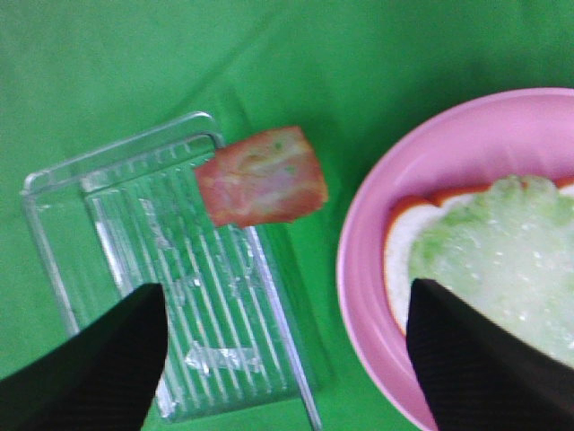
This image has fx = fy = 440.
The lateral and vertical move bringing the gripper in line with the plate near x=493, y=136 is 4.7 inches right and 0.5 inches up.
The approach-axis offset between the TCP and the plate is 5.7 inches.
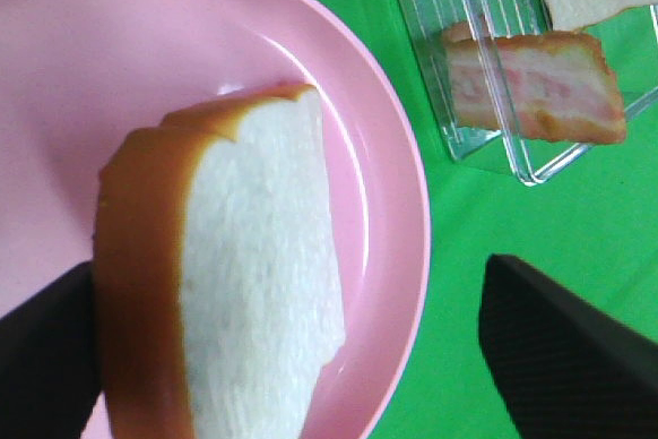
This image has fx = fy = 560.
The lateral and vertical move bringing the gripper in line with the plate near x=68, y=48 is 2.9 inches left and 1.5 inches up.
The approach-axis offset between the TCP and the plate is 3.2 inches.
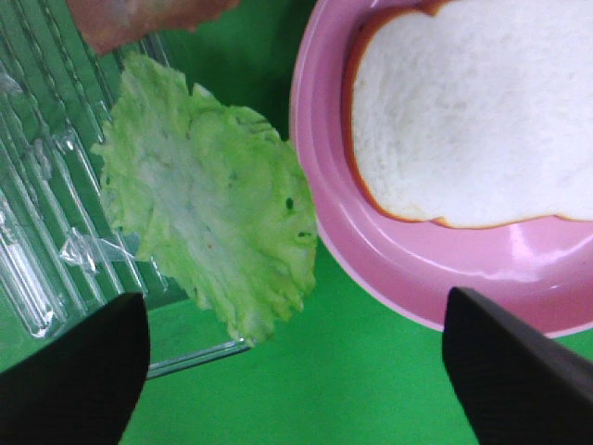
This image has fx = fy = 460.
The lateral and vertical move bringing the gripper in line with the bread near x=468, y=96 is 2.9 inches right and 1.8 inches up.
The approach-axis offset between the TCP and the bread near x=468, y=96 is 3.5 inches.
